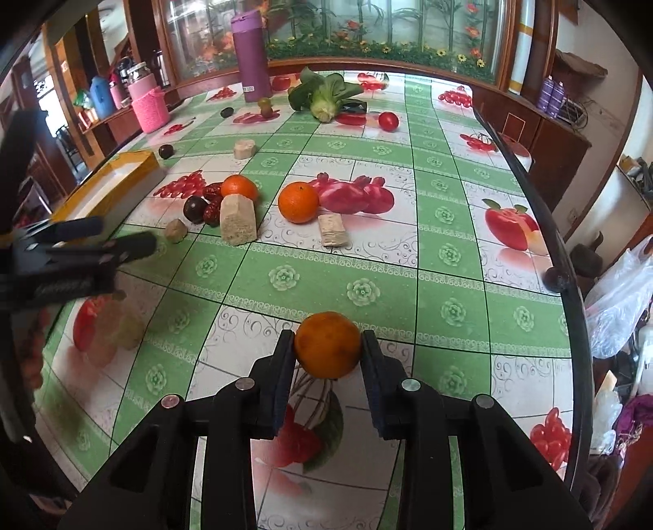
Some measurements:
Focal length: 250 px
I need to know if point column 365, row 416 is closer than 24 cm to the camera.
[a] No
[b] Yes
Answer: [b]
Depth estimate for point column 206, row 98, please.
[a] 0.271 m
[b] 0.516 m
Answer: [b]
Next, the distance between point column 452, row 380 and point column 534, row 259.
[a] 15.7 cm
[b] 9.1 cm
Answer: [a]
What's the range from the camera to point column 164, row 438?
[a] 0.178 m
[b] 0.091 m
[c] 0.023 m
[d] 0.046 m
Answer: [d]
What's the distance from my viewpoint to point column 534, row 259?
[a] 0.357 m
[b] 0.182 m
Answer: [b]
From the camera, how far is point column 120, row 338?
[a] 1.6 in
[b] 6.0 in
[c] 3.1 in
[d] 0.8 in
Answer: [b]
